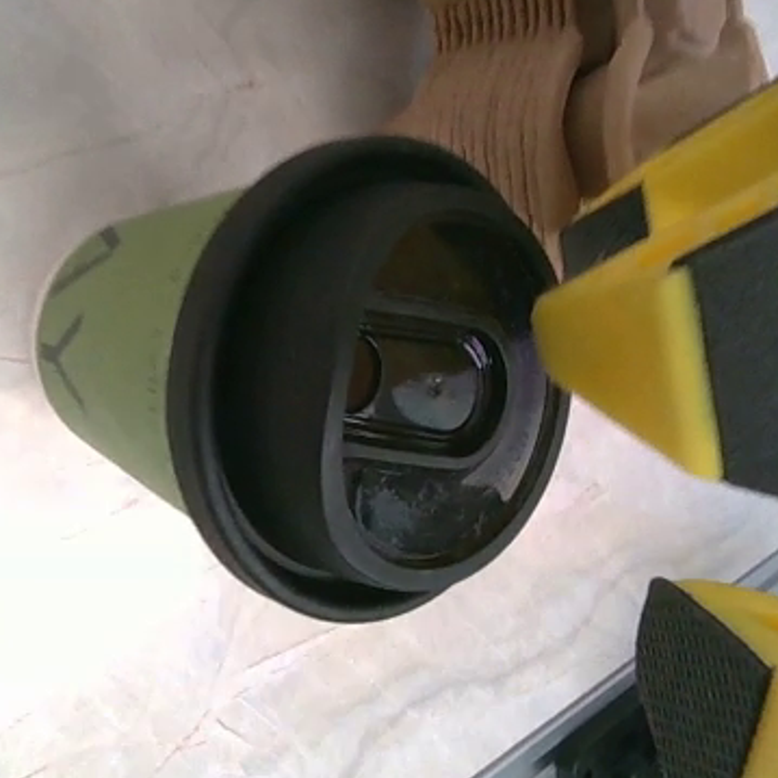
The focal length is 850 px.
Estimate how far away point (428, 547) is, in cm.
14.4
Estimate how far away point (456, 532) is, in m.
0.148
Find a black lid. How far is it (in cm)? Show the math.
Pixel: (367, 415)
Endpoints: (341, 143), (386, 616)
Span in the image = sqrt((386 - 341)**2 + (616 - 143)**2) = 475 px
True span ~ 8.3 cm
Distance = focal length * true span / span in the image = 850 * 8.3 / 475 = 14.9 cm
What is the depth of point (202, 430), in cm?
13.1
